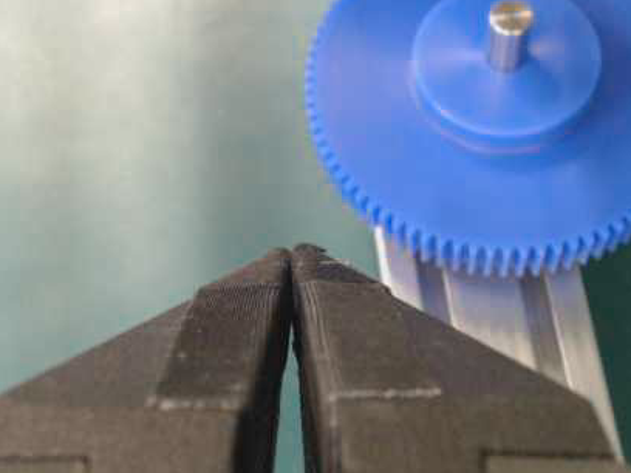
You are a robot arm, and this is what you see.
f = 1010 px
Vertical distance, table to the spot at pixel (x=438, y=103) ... 6.0 cm
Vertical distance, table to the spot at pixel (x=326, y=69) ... 5.2 cm
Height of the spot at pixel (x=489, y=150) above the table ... 5.2 cm
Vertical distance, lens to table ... 30.8 cm
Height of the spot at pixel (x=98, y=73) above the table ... 0.0 cm
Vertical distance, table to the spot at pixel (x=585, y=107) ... 5.8 cm
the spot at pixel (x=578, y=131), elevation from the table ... 5.1 cm
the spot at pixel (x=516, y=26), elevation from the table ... 8.0 cm
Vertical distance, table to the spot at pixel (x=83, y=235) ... 0.0 cm
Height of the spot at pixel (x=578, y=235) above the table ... 5.0 cm
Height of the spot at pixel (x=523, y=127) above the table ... 6.0 cm
